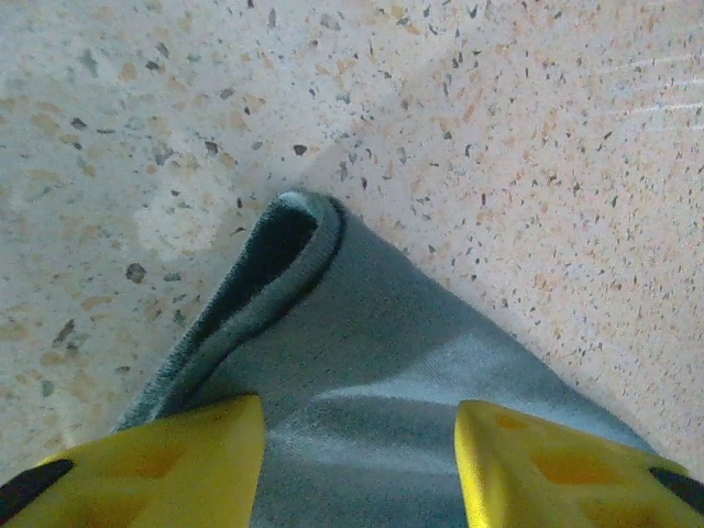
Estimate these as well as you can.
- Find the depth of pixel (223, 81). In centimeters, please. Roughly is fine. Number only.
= 8
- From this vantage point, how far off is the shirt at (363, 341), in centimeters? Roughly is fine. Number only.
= 10
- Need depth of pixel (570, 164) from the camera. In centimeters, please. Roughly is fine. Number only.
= 14
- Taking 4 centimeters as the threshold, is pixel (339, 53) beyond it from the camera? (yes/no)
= Yes.
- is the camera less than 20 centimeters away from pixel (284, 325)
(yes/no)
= Yes.
